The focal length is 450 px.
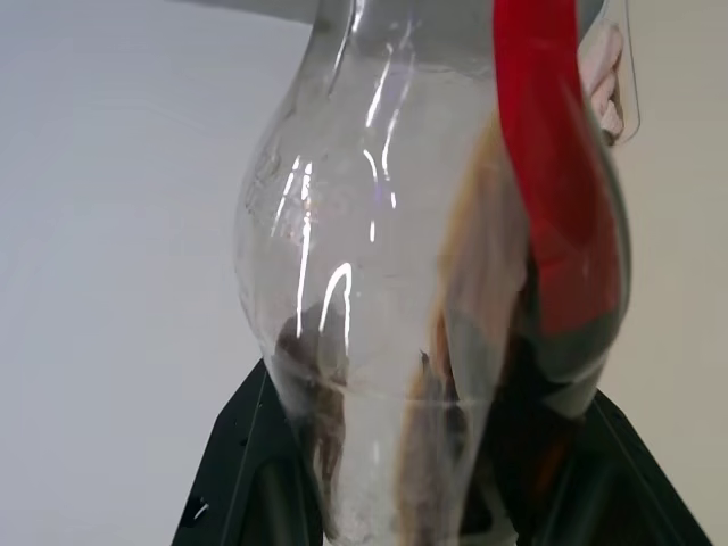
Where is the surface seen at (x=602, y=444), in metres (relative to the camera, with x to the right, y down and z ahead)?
(0.037, 0.026, 0.068)

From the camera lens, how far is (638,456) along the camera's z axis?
0.070 metres

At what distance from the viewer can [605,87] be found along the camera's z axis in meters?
0.496

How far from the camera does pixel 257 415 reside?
0.069m

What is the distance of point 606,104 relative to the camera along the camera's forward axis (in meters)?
0.488

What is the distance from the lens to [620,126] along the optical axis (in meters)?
0.457

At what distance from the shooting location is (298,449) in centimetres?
6.5

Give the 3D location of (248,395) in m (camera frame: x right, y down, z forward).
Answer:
(-0.019, 0.020, 0.075)

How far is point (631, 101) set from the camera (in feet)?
1.469

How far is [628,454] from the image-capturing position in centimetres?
6.8

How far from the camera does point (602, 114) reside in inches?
19.28

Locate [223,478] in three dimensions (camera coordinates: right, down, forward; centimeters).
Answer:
(-1.9, 2.8, 6.1)
